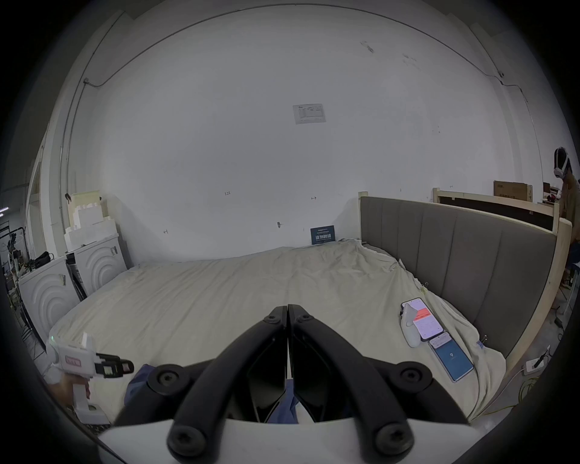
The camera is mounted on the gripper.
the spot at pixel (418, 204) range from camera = 53 cm
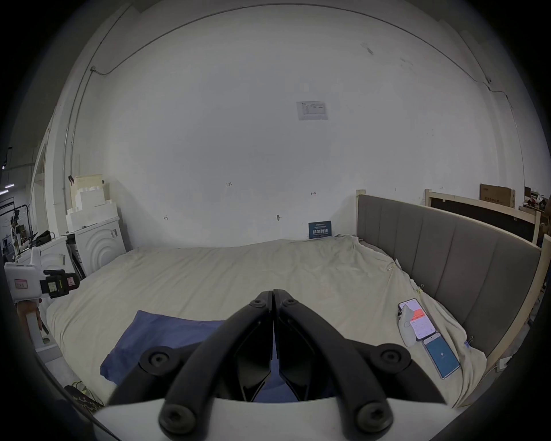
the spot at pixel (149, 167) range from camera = 114 cm
